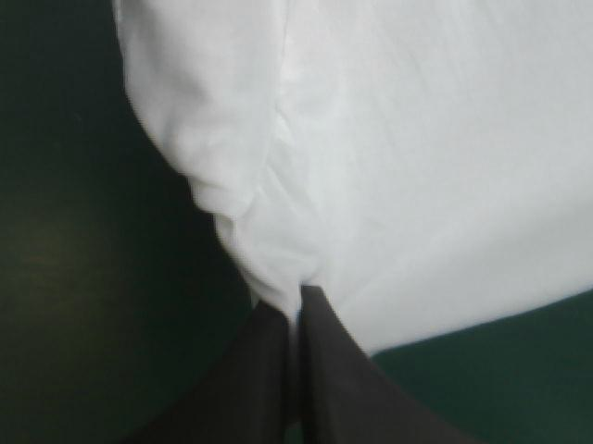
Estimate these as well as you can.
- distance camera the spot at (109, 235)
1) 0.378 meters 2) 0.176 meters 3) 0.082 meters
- 2)
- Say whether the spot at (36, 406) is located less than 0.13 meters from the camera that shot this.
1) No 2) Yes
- 1)
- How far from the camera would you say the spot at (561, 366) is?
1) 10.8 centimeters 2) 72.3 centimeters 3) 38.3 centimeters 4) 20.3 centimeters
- 4)
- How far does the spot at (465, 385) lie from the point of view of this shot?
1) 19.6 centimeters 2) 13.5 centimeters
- 1)
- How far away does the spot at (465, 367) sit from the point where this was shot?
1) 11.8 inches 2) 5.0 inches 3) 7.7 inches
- 3)
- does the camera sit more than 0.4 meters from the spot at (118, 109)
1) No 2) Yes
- 1)
